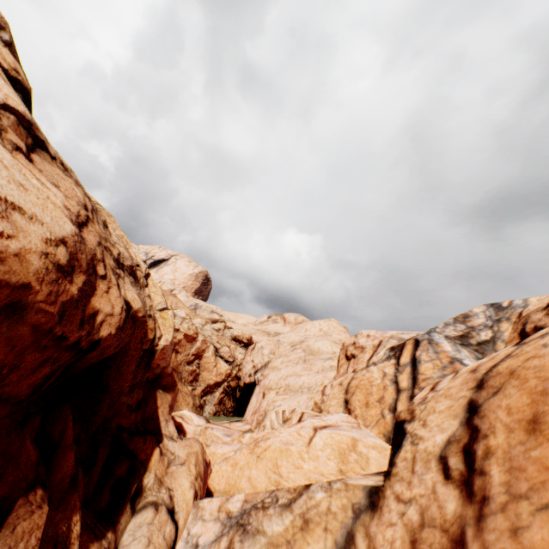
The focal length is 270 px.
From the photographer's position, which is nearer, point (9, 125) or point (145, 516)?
point (9, 125)

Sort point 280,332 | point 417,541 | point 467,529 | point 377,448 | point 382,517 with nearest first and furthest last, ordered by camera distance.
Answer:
point 467,529, point 417,541, point 382,517, point 377,448, point 280,332

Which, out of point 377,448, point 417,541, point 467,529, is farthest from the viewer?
point 377,448

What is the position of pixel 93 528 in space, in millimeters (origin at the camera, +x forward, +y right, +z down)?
(6612, -4357, 6119)

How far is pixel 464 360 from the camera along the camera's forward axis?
43.2 feet

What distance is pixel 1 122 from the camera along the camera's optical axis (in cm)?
580

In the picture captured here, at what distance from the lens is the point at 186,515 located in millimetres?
9263

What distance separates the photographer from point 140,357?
453 inches

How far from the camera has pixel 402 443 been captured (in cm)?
785

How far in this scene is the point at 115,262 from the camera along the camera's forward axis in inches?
355

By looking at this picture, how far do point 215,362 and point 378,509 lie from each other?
26.7 m

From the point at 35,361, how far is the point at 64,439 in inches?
103

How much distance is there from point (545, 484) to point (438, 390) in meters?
5.02

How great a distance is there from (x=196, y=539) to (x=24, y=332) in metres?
8.21

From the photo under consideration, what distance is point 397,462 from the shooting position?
742 cm

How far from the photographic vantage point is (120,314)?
298 inches

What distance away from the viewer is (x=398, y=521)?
19.8 feet

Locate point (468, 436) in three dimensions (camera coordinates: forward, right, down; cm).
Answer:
(599, 424, 353)

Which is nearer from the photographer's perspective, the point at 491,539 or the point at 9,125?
the point at 491,539

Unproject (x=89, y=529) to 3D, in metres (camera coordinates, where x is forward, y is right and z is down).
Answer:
(6.49, -4.36, 6.03)

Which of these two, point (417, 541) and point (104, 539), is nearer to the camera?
point (417, 541)

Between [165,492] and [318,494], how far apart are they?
5.18m

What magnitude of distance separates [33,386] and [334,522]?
25.6 feet
